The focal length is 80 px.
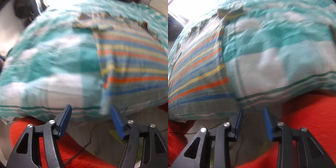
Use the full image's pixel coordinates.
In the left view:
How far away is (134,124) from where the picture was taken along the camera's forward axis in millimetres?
63

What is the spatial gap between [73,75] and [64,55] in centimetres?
7.3

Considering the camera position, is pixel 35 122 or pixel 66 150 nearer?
pixel 66 150

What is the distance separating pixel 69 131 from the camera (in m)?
0.554

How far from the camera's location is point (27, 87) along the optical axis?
177mm

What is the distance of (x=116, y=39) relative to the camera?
224 mm

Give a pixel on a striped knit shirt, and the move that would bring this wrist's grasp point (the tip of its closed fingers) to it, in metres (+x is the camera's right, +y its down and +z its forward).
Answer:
(134,62), offset (0.127, -0.099, 0.053)

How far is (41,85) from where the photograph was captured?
0.169 meters

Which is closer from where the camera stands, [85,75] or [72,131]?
[85,75]

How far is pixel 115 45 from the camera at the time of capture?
0.684ft

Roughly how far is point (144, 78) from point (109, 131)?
0.547m

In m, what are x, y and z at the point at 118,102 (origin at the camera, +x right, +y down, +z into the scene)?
(0.071, 0.038, 0.150)

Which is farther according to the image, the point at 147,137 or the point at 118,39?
the point at 118,39

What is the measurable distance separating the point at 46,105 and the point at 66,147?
0.103 m

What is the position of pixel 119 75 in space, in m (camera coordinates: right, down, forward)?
(0.078, -0.019, 0.163)

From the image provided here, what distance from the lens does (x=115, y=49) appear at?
0.201 m

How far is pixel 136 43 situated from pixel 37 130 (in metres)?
0.347

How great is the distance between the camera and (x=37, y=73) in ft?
0.643
